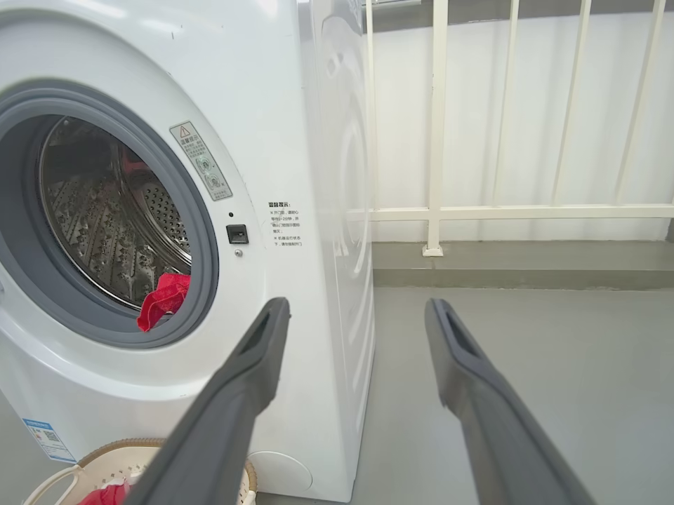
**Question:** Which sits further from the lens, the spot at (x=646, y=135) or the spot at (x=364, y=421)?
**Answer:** the spot at (x=646, y=135)

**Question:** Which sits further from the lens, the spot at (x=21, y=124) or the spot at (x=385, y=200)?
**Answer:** the spot at (x=385, y=200)

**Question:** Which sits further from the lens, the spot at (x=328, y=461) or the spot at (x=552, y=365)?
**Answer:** the spot at (x=552, y=365)

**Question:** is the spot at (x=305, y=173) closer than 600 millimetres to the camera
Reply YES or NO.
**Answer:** YES

